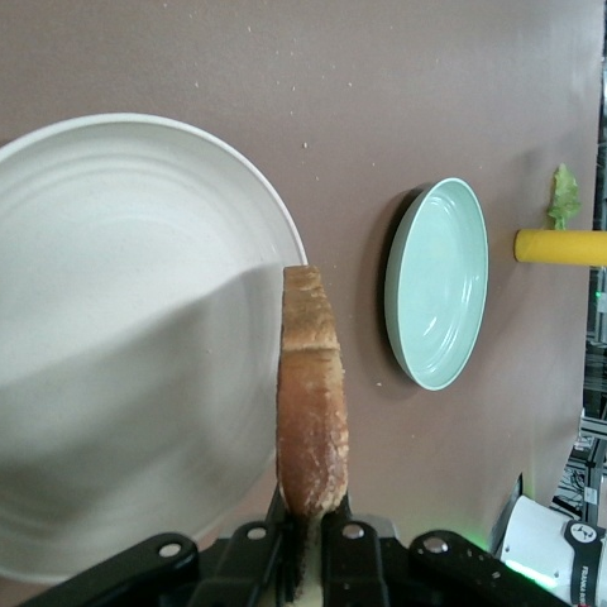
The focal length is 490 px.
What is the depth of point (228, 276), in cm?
25.6
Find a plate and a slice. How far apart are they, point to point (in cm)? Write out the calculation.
Plate: pixel (89, 318), depth ≈ 19.6 cm
Slice: pixel (311, 405), depth ≈ 12.5 cm
Difference across the image ≈ 9.7 cm
Depth difference = 19.6 − 12.5 = 7.1 cm
Total distance = √(difference across the image² + depth difference²) = √(9.7² + 7.1²) = 12.0 cm
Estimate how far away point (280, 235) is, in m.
0.28
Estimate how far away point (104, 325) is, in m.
0.20
